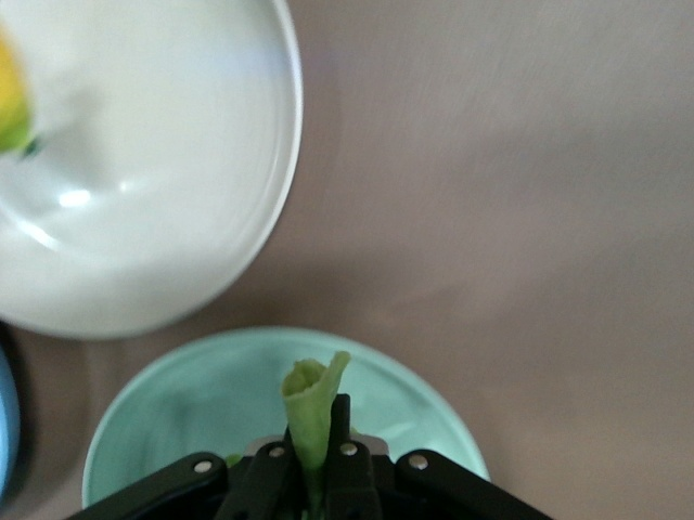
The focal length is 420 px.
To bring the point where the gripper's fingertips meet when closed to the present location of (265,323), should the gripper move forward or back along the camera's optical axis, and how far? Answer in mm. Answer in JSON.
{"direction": "forward", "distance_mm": 59}

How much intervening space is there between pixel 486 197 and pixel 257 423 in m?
0.17

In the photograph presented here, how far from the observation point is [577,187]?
19.3 cm

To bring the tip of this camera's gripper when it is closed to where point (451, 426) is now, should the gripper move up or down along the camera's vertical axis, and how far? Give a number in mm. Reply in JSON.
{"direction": "down", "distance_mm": 22}

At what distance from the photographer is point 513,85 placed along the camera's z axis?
7.35 inches

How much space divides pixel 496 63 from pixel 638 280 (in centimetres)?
12.2

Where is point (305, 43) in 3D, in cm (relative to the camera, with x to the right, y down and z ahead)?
(-2.0, -10.0, 19.1)

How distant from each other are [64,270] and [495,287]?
0.23 m

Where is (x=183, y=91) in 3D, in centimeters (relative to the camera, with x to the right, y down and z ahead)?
(-8.4, -8.6, 21.1)

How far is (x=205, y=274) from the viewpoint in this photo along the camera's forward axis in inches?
8.81

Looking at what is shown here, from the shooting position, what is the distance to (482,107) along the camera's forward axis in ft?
0.62

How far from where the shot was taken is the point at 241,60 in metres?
0.20

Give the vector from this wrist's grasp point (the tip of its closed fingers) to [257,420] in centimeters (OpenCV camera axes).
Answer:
(-4.2, 3.1, 7.5)

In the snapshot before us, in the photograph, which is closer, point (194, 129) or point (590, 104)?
point (590, 104)

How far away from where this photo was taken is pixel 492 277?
0.20m

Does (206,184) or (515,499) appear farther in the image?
(206,184)

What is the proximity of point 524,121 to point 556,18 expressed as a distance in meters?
0.04

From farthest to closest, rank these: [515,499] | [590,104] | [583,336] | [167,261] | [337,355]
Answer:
[167,261] > [583,336] > [590,104] > [337,355] > [515,499]

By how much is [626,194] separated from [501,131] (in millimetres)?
65

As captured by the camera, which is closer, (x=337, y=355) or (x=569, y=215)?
(x=337, y=355)

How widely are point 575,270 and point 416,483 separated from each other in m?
0.14

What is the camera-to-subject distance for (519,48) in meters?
0.18

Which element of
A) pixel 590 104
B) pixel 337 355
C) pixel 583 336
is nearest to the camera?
pixel 337 355

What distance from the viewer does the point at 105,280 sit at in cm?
23.4

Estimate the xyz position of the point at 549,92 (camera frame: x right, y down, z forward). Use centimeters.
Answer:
(8.9, -7.6, 18.6)

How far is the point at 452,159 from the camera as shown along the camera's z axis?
195 millimetres

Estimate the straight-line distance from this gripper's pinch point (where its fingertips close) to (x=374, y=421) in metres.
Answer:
0.07
